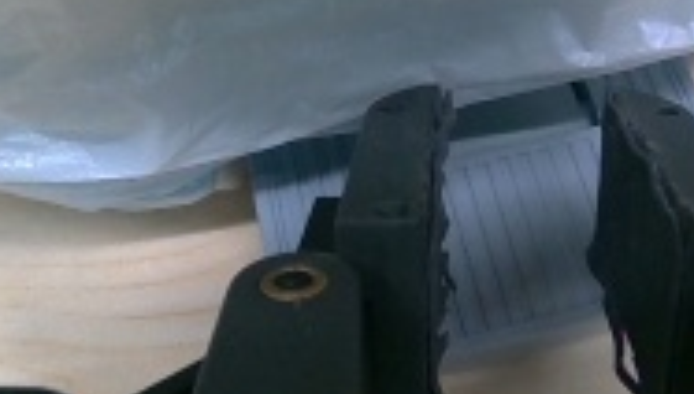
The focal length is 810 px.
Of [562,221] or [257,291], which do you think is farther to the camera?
[562,221]

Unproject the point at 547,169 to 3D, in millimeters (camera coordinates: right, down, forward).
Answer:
(27, -4, 105)

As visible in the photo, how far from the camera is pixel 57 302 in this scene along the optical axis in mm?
128

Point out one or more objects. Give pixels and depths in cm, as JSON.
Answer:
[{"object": "ribbed grey pedal", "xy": [517, 224], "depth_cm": 10.2}]

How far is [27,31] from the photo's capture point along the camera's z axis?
8.4 centimetres

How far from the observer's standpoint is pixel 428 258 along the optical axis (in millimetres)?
71

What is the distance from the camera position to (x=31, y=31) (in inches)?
3.32

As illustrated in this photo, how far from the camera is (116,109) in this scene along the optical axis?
96mm

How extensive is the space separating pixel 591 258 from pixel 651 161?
2.3 centimetres

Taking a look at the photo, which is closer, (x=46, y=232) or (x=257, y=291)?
(x=257, y=291)

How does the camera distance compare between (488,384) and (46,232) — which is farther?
(46,232)

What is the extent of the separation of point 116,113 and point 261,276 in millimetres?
38

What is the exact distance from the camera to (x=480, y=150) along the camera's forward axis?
0.109m

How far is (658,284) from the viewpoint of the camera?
0.239 feet

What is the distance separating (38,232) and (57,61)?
5.2 centimetres

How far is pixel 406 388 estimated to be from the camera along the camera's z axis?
0.075m

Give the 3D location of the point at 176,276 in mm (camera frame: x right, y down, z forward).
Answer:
(-25, 12, 127)

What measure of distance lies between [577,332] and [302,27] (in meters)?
0.050
